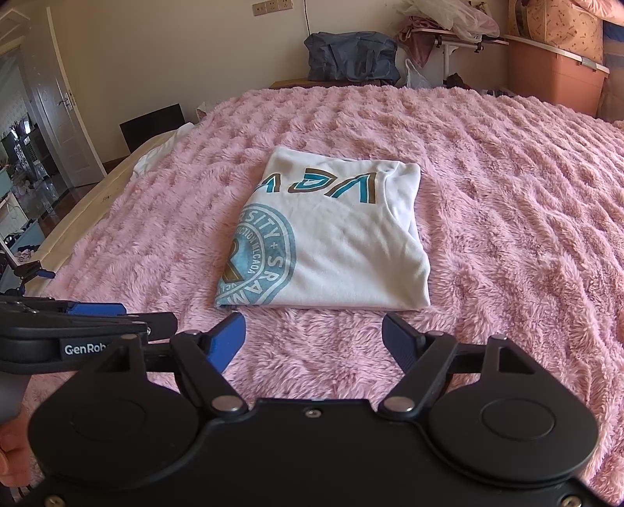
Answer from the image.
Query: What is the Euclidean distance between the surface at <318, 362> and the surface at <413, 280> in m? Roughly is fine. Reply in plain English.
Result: My estimate is 0.13 metres.
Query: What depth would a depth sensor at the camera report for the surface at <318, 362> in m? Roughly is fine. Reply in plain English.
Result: 0.27 metres or so.
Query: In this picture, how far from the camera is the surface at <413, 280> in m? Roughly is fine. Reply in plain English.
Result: I'd estimate 0.29 metres.
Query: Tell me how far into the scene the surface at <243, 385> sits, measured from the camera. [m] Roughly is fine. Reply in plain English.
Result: It's 0.26 metres away.
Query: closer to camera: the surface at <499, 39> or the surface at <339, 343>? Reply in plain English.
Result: The surface at <339, 343> is nearer the lens.
